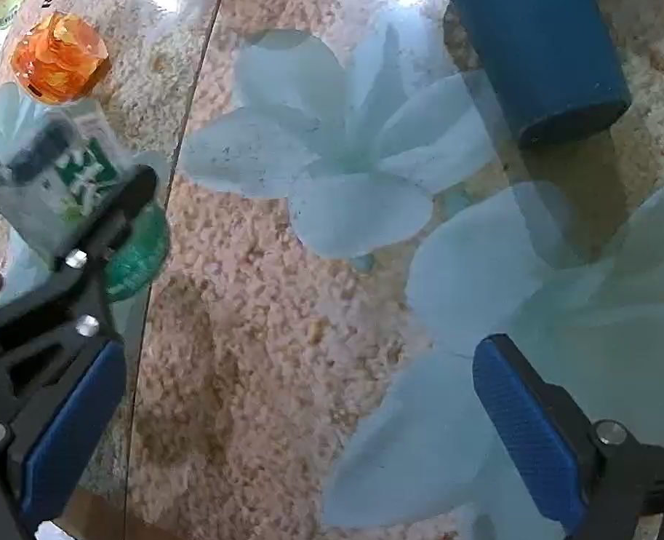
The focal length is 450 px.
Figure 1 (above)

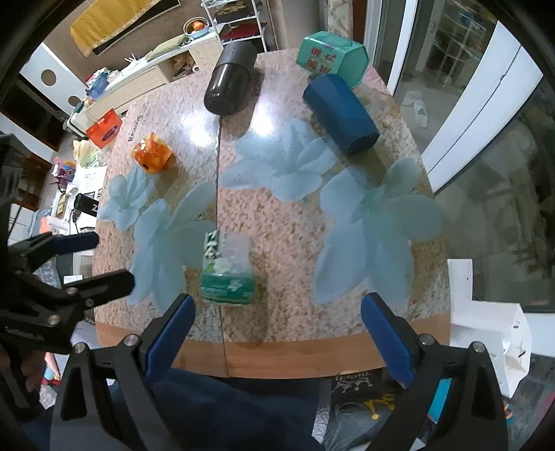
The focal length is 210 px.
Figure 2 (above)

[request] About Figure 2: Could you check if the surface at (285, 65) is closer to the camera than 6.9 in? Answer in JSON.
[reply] {"result": false}
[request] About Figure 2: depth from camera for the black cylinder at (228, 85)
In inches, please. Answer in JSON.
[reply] {"result_in": 11.1}
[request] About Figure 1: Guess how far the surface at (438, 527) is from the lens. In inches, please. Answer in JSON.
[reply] {"result_in": 7.5}
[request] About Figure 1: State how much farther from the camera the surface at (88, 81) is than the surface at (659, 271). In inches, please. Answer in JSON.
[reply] {"result_in": 4.8}
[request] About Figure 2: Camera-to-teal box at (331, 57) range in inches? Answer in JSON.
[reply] {"result_in": 9.5}
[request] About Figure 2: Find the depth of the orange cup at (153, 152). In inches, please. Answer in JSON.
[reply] {"result_in": 11.3}
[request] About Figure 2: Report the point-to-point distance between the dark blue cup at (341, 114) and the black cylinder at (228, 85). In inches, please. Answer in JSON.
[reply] {"result_in": 7.6}
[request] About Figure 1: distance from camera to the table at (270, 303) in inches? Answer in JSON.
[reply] {"result_in": 9.0}
